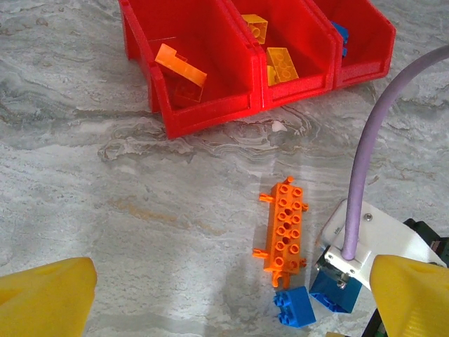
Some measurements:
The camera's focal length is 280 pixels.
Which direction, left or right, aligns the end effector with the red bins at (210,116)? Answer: left
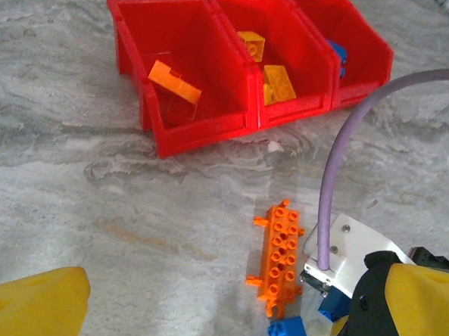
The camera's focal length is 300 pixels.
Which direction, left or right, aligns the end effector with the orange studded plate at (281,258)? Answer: right
